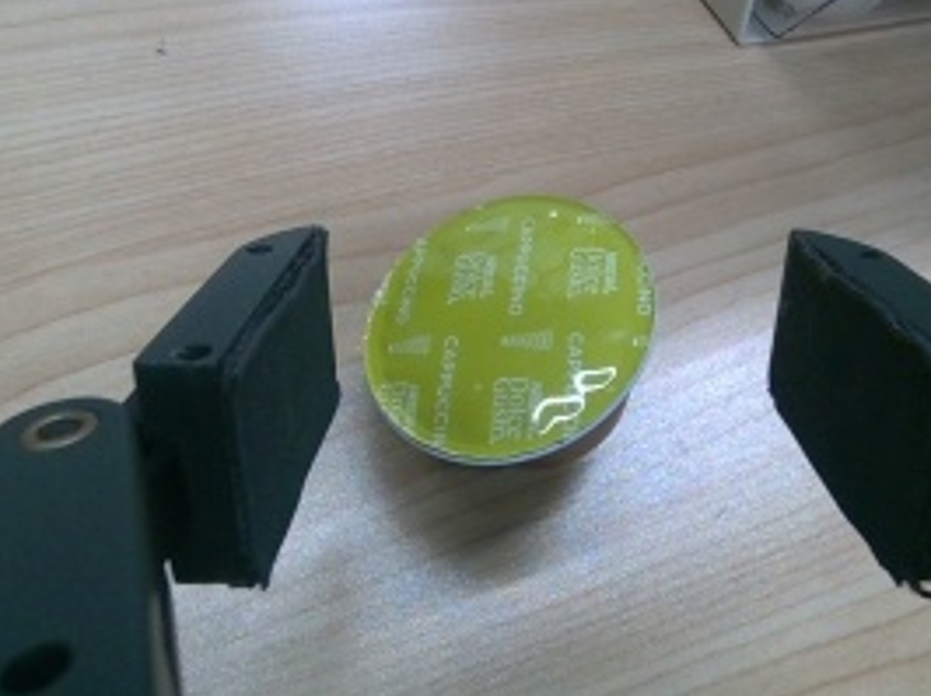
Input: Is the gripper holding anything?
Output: No, the gripper's fingers are open and not touching anything.
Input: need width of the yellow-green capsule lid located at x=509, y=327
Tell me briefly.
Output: Somewhere near 5 centimeters.
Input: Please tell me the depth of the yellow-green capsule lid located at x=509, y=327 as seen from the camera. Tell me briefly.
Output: Maybe 12 centimeters.
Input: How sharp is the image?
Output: The image is somewhat soft and grainy, with fine details slightly blurred.
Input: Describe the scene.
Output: A coffee capsule with a shiny yellow-green lid printed with "Cappuccino" sits on a light wood-grain surface. Two dark gripper fingers are open on either side of it. The corner of a pale, box-like object is visible at the top right.
